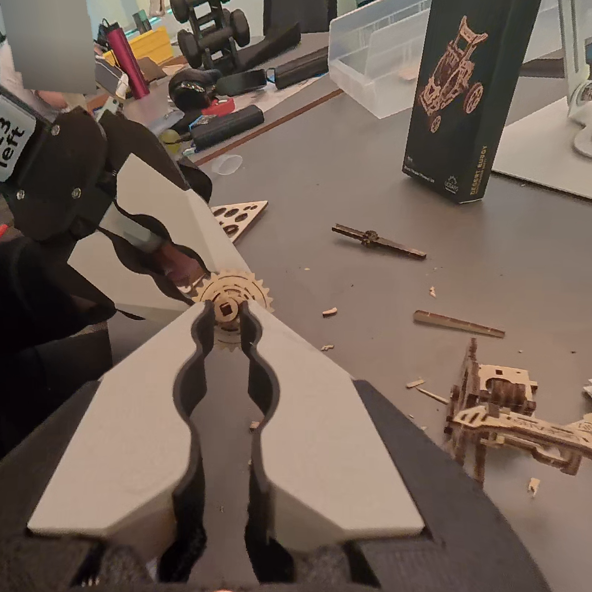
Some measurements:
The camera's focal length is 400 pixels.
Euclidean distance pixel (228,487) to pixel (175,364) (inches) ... 6
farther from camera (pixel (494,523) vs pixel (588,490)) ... pixel (588,490)
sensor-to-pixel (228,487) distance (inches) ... 9
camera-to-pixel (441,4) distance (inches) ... 15
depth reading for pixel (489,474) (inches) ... 8
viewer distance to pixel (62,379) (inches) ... 13
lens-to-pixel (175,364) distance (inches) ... 4
